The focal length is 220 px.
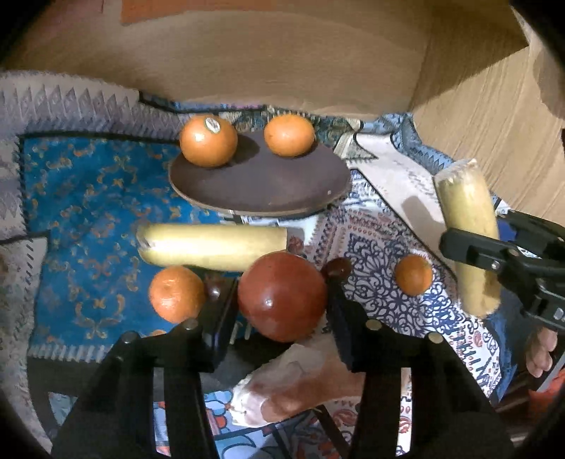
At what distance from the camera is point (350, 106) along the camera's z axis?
0.334 m

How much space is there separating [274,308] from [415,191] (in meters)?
0.270

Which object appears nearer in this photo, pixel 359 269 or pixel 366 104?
pixel 359 269

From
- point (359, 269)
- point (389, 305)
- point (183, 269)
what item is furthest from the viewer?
point (359, 269)

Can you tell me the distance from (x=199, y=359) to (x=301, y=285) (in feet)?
0.184

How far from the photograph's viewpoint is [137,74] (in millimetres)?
183

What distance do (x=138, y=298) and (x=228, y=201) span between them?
110 millimetres

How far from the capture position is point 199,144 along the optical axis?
19.4cm

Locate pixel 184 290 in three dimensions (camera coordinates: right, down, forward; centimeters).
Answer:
(-5.8, 3.6, 11.5)

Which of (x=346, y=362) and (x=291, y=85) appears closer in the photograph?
(x=346, y=362)

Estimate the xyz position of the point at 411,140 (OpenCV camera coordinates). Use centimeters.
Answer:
(26.4, -18.0, 36.2)

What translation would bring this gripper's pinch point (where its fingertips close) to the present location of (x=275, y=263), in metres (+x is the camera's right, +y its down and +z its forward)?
(-0.003, -0.018, -0.026)

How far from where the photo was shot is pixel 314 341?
0.104 meters

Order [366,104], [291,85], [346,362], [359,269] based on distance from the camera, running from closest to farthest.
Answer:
[346,362], [359,269], [291,85], [366,104]

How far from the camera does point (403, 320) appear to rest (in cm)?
13.7

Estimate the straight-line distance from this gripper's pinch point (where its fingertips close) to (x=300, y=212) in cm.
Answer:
5.9

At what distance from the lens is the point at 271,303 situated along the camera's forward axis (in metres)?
0.093

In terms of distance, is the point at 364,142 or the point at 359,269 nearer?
the point at 359,269

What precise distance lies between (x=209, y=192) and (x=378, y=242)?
0.163 metres

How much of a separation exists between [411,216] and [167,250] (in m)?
0.252

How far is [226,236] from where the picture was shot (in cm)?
14.0

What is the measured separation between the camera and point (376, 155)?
32.9 cm

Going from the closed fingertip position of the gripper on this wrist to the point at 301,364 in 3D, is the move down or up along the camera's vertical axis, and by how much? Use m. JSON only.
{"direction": "down", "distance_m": 0.035}

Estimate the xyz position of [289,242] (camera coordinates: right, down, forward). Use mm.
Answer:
(6, 12, 182)

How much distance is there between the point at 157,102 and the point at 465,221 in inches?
12.57

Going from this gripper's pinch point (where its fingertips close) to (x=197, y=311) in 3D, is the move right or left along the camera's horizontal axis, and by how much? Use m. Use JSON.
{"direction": "left", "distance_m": 0.052}

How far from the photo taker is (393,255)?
0.180 metres
